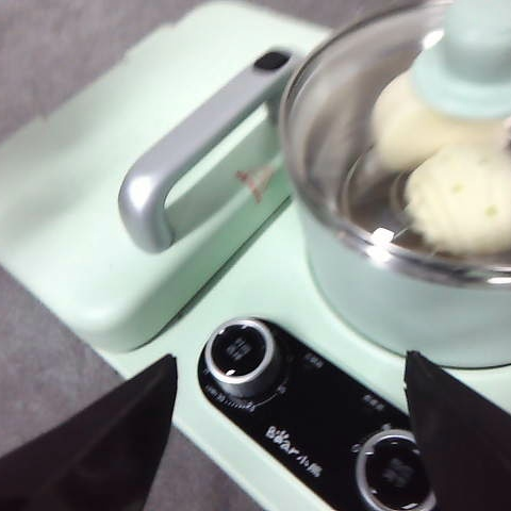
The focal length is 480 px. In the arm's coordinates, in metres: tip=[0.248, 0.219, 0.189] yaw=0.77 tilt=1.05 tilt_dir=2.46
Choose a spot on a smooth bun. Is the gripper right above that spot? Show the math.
Smooth bun: pixel (414, 126)
Going straight down, the gripper lands at: (338, 475)
Offset right in the picture ≈ 0.052 m
Offset up in the picture ≈ 0.137 m
Picture right, in the arm's axes = (cos(yaw), sin(yaw)) = (cos(0.77), sin(0.77)) = (0.718, 0.696)
Picture up, in the arm's axes = (-sin(yaw), cos(yaw)) = (-0.696, 0.718)
Move = offset right · picture right + offset up · picture up = 0.052 · (0.718, 0.696) + 0.137 · (-0.696, 0.718) = (-0.058, 0.135) m
New position = tip + move = (0.248, 0.219) + (-0.058, 0.135) = (0.190, 0.354) m
Distance to move = √((-0.058)² + 0.135²) = 0.147 m
Lined up (within 0.02 m)? 0.147 ≥ 0.02, so no
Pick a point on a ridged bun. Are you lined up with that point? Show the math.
Ridged bun: pixel (471, 199)
Going straight down, the gripper lands at: (338, 475)
Offset right in the picture ≈ 0.067 m
Offset up in the picture ≈ 0.088 m
Picture right, in the arm's axes = (cos(yaw), sin(yaw)) = (cos(0.77), sin(0.77)) = (0.718, 0.696)
Picture up, in the arm's axes = (-sin(yaw), cos(yaw)) = (-0.696, 0.718)
Move = offset right · picture right + offset up · picture up = 0.067 · (0.718, 0.696) + 0.088 · (-0.696, 0.718) = (-0.013, 0.110) m
New position = tip + move = (0.248, 0.219) + (-0.013, 0.110) = (0.235, 0.329) m
Distance to move = √((-0.013)² + 0.110²) = 0.111 m
Lined up (within 0.02 m)? 0.111 ≥ 0.02, so no
